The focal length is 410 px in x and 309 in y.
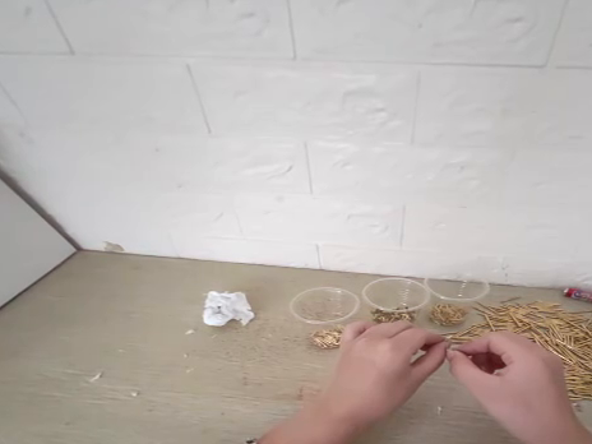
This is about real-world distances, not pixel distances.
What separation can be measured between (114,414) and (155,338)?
11.4 centimetres

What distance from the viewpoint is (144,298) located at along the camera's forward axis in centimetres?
52.1

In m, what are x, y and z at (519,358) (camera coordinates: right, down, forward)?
(0.149, 0.115, 0.233)

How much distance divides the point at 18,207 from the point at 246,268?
439mm

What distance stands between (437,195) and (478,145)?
0.240 ft

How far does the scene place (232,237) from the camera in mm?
567

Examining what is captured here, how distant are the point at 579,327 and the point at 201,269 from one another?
0.48 meters

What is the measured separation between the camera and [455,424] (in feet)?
0.92

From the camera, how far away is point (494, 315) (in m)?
0.42

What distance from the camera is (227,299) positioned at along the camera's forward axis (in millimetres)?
458

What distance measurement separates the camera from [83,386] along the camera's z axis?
0.38 m

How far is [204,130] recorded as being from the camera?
477mm

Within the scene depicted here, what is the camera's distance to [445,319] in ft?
1.35

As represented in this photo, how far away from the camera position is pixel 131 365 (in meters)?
0.40

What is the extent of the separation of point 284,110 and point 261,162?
0.07m

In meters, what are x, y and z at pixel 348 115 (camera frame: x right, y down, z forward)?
(0.051, -0.122, 0.420)

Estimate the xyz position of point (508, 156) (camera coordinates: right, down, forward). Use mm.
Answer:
(201, -82, 396)

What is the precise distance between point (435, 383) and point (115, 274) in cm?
45.5
